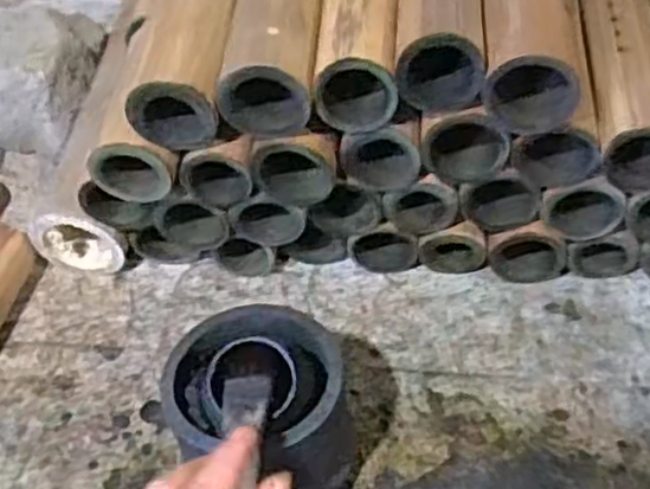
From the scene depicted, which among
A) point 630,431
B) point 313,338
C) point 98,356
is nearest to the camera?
point 313,338

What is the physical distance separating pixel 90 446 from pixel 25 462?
1.72 inches

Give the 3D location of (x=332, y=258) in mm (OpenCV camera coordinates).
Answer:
(6, 12, 640)

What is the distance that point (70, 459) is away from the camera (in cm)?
53.4

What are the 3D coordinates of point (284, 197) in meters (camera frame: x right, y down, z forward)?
(-0.027, -0.032, 0.559)

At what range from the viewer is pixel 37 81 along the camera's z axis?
2.243 ft

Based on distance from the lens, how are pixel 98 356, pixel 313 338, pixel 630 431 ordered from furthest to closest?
1. pixel 98 356
2. pixel 630 431
3. pixel 313 338

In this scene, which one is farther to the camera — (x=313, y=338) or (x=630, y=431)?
(x=630, y=431)

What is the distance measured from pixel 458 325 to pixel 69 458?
0.950 feet

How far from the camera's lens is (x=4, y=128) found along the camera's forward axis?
2.396 feet

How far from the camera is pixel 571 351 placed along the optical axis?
0.564 m

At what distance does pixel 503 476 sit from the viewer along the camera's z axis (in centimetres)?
50.4

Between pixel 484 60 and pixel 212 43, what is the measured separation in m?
0.171

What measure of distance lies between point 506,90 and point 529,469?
24.1 cm

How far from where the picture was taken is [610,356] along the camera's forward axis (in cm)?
55.8

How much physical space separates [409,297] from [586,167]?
0.553 feet

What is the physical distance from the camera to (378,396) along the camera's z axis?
55.4 cm

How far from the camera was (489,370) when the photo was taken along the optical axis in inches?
22.05

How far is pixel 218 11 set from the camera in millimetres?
539

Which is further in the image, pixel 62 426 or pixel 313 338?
pixel 62 426

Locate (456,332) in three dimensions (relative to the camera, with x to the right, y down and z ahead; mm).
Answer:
(98, 65, 585)

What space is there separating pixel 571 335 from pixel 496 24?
9.01 inches
